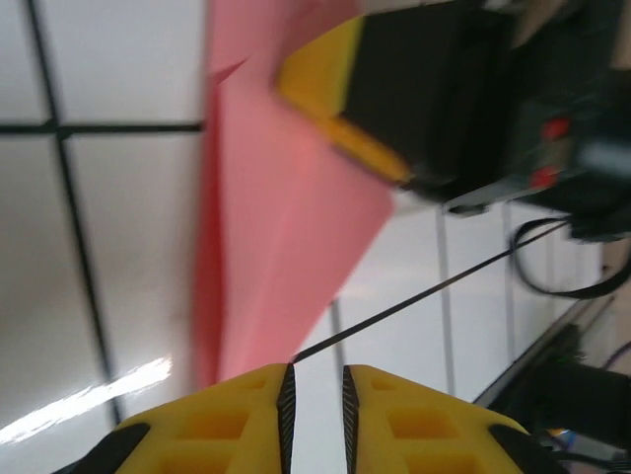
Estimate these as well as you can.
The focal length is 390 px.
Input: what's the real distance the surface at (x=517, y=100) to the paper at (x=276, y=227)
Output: approximately 9.7 cm
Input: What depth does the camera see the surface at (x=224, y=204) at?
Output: approximately 14.7 cm
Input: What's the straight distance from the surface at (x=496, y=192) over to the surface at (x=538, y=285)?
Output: approximately 30.1 cm
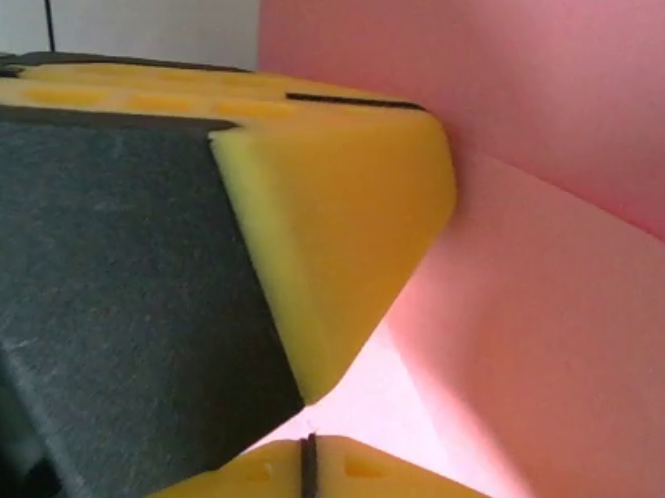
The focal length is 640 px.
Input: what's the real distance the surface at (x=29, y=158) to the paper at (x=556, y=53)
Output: approximately 6.7 cm
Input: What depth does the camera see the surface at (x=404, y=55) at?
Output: approximately 10.1 cm
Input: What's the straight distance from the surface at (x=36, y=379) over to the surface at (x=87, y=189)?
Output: approximately 2.5 cm
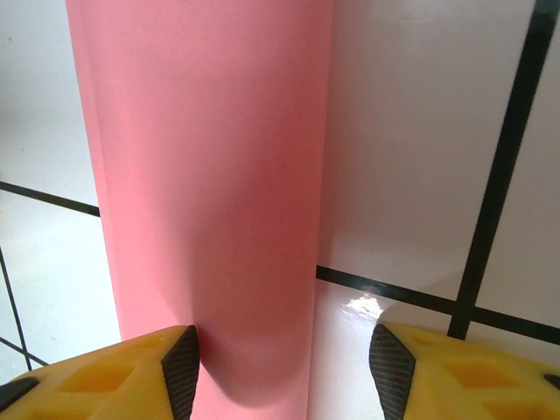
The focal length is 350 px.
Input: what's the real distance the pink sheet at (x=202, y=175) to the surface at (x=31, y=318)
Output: approximately 15.3 cm
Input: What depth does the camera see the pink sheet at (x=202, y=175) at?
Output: approximately 8.7 cm
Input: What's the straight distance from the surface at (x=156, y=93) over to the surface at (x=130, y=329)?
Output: approximately 9.2 cm
